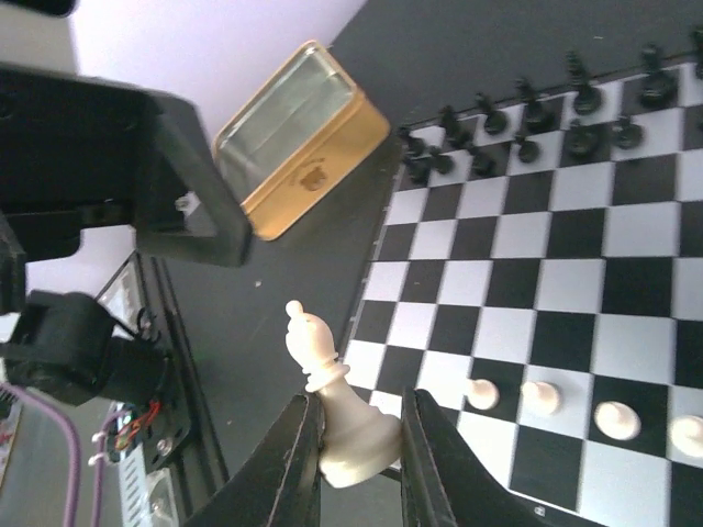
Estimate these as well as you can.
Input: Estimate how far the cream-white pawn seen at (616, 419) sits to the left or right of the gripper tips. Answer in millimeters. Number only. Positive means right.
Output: 116
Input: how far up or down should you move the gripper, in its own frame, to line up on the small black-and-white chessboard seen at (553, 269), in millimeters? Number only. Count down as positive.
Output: 38
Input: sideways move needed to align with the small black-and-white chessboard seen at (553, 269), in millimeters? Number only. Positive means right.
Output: 112
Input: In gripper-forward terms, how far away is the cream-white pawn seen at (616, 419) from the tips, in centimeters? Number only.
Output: 7.0
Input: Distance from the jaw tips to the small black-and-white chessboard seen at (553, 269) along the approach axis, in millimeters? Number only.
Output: 150
